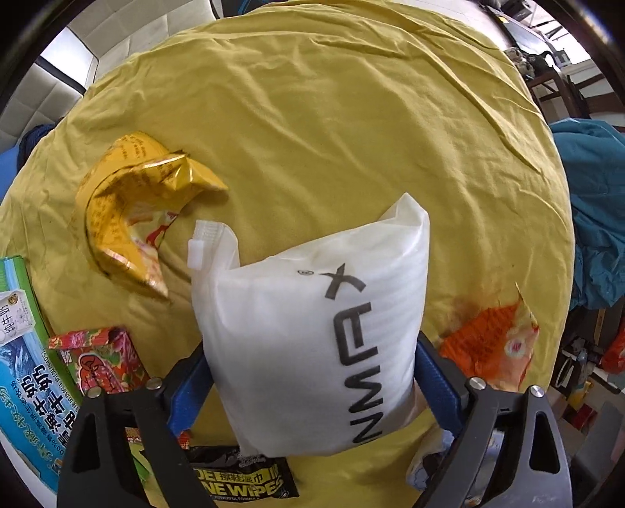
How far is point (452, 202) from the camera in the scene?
10.2 cm

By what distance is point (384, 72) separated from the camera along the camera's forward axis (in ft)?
0.30

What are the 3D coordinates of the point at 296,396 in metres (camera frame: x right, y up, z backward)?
(-0.006, -0.044, -0.072)

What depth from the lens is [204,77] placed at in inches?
3.42

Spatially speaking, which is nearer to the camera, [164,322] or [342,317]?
[342,317]

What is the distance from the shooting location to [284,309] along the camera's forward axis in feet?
0.23

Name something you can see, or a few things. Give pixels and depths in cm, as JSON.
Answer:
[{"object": "white foam pouch", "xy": [309, 336], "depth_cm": 6.9}, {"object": "yellow-cloth worktop", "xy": [332, 117], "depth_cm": 9.4}]

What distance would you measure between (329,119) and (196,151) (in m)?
0.07

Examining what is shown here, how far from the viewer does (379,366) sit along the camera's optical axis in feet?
0.24

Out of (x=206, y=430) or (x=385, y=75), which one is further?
(x=206, y=430)

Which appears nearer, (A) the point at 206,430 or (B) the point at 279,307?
(B) the point at 279,307

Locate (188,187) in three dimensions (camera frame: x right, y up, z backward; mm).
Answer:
(-57, 35, -94)

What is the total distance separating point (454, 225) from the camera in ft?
0.34

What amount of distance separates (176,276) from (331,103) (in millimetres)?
112

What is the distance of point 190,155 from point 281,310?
3.52 inches

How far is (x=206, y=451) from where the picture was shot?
12.6cm

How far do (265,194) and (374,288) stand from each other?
63 mm

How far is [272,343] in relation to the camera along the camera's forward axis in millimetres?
69
